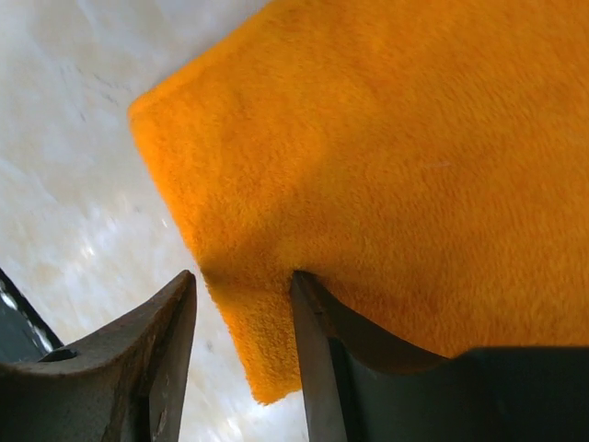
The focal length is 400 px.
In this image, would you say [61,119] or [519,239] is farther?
[61,119]

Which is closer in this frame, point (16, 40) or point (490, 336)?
point (490, 336)

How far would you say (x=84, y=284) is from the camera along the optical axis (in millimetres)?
197

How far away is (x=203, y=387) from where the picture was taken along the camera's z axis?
0.188 meters

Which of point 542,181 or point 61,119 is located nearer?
point 542,181

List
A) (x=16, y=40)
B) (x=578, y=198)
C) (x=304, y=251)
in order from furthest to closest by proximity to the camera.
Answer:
(x=16, y=40) → (x=304, y=251) → (x=578, y=198)

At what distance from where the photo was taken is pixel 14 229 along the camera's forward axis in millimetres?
203

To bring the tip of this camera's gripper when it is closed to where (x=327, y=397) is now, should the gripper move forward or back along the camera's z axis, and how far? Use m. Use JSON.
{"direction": "back", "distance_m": 0.060}

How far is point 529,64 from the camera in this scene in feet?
0.358

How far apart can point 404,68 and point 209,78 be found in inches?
2.53

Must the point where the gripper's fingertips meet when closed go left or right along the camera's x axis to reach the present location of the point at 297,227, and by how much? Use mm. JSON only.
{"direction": "right", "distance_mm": 19}

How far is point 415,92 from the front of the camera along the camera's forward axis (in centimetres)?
11.8

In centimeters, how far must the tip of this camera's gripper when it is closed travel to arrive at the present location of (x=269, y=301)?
1.2

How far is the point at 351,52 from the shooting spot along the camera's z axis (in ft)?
0.396

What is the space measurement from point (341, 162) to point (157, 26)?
0.087 meters

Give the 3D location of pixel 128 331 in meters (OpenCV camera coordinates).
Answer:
(-0.037, 0.024, 0.084)

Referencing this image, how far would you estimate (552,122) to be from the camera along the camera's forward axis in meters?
0.111

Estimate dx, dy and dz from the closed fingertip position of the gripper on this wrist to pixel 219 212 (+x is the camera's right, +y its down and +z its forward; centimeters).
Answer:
(-0.9, -2.5, -0.4)

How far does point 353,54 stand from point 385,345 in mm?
84

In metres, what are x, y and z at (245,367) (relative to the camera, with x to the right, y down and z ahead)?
(-0.020, 0.059, 0.159)

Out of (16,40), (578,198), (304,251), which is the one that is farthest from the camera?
(16,40)

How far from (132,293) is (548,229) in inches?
6.60

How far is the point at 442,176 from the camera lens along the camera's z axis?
0.121 meters

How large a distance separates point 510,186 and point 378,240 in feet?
0.129

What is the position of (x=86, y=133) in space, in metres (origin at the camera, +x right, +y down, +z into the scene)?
(-0.093, -0.039, 0.169)

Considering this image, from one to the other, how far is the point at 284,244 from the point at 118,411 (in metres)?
0.087

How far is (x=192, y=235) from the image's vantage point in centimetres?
15.1
